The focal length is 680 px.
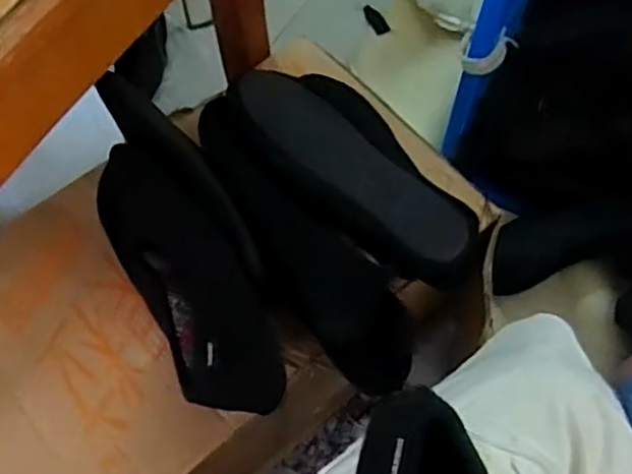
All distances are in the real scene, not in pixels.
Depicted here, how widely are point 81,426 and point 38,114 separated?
0.268m

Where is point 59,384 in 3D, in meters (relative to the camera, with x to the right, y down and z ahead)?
(-0.227, 0.131, 0.600)

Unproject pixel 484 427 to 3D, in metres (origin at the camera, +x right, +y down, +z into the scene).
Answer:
(0.117, 0.132, 0.467)

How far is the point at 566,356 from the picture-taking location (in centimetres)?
51.7

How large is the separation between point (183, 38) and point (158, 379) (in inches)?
28.39

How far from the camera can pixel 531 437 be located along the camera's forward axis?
464 millimetres

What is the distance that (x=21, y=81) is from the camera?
0.455m

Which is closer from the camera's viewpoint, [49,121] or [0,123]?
[0,123]

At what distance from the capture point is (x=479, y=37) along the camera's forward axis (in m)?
0.788

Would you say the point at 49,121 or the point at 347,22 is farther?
the point at 347,22

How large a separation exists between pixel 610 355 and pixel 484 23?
46.6 centimetres

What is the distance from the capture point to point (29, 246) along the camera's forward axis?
67.0cm

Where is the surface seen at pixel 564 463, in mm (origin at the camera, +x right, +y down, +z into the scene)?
(169, 154, 461)

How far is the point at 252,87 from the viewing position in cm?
62.7

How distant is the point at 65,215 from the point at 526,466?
0.487 meters

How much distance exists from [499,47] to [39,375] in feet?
2.017

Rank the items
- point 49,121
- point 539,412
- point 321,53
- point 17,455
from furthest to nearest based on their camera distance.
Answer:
1. point 321,53
2. point 17,455
3. point 49,121
4. point 539,412

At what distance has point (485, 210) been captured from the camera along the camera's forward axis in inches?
27.32

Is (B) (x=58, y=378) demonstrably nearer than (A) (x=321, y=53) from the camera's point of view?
Yes

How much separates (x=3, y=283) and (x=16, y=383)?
0.349 ft

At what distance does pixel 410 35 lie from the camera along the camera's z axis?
3.757 feet

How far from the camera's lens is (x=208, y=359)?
1.659 feet

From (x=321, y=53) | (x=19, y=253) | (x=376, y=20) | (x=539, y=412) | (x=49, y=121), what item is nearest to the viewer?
(x=539, y=412)
